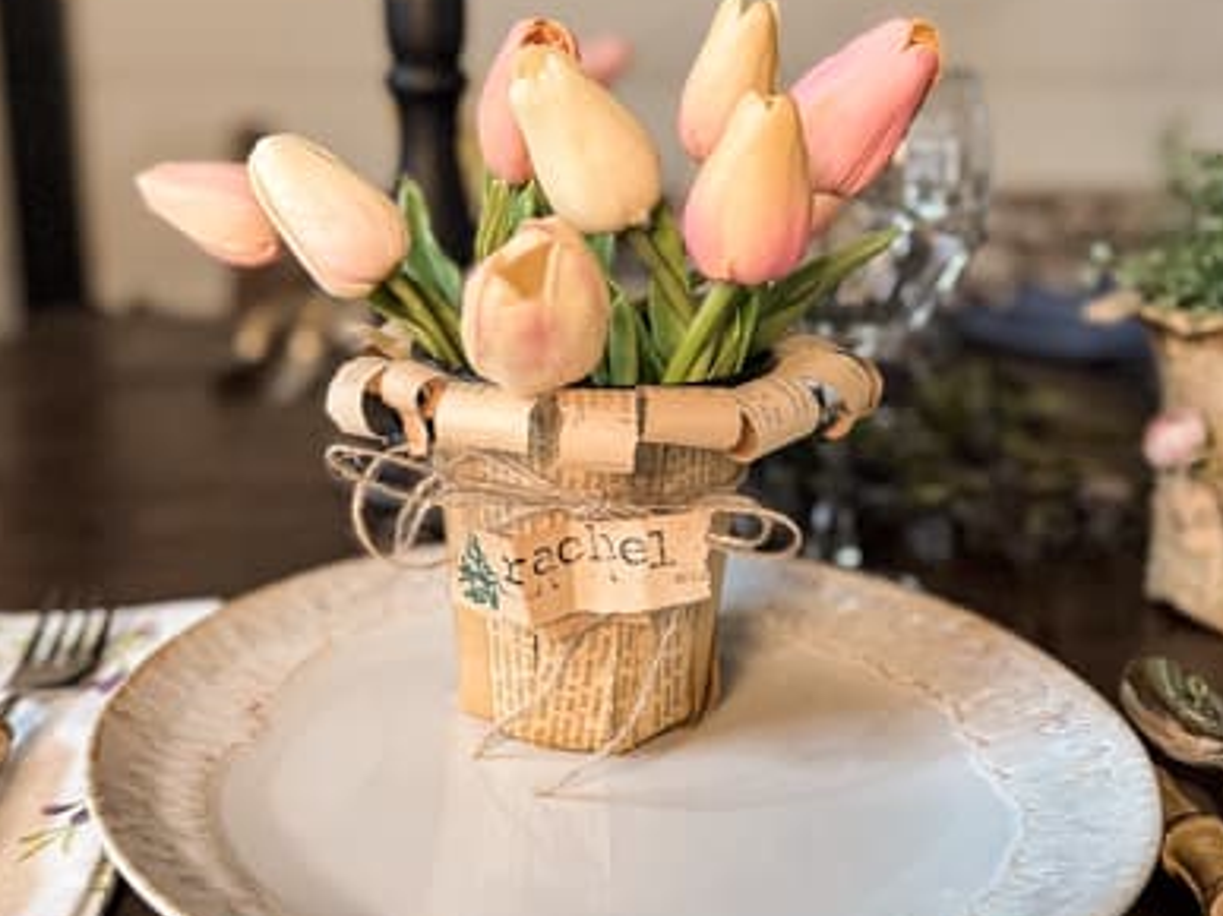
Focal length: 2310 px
**Question:** For this photo, is the white plate @ (643, 863) or the wine glass @ (905, 273) closer to the camera? Return JSON.
**Answer:** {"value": "white plate"}

**Question:** What is the longest dimension of the newspaper wrapped pot @ (589, 529)? Report lengths in mm. Return JSON.
**Answer:** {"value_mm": 138}

**Question:** How long is the wine glass @ (905, 273) in reality? Report lengths in mm. Return JSON.
**Answer:** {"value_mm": 183}

